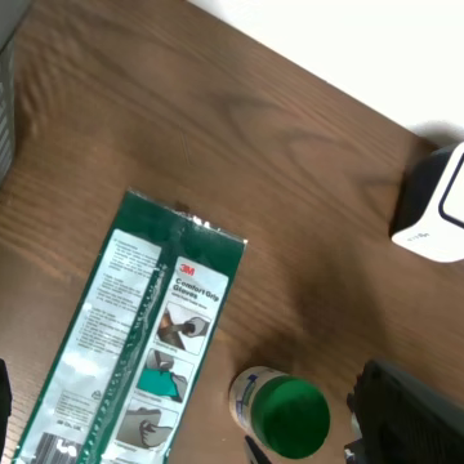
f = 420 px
### To bring the green packet at pixel (123, 375) within the gripper's grasp, should the gripper travel toward the camera image's left side?
(A) yes (B) no
A

### Is the green packet at pixel (123, 375) less or more of a hazard to an arm working on the left side of the view than to one on the right?
(A) less (B) more
B

